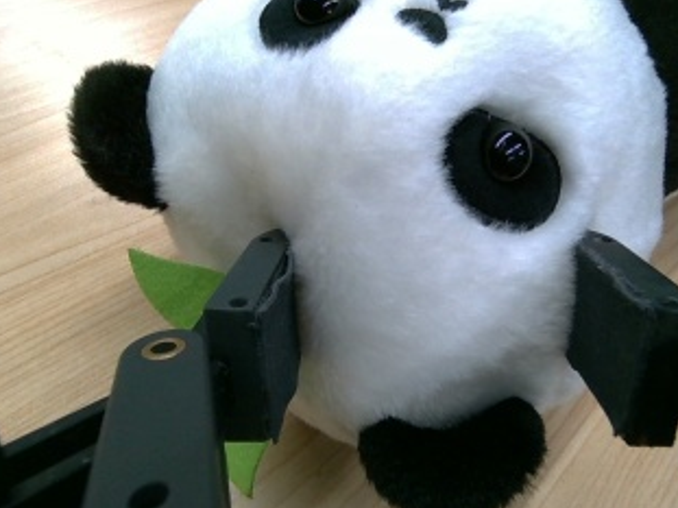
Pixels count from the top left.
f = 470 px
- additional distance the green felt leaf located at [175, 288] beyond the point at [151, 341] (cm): 7.2
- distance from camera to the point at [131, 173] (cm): 13.1
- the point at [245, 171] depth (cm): 11.2
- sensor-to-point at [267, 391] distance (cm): 7.6
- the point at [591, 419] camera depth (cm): 14.4
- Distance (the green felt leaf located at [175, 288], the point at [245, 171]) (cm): 5.2
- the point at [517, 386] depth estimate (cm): 10.2
